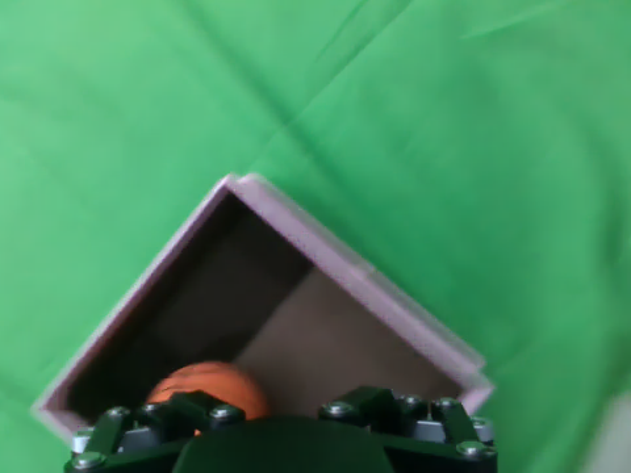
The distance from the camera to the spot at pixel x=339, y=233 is 13.2 inches.
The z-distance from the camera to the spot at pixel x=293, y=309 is 13.1 inches.
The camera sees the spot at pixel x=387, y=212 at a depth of 13.2 inches.
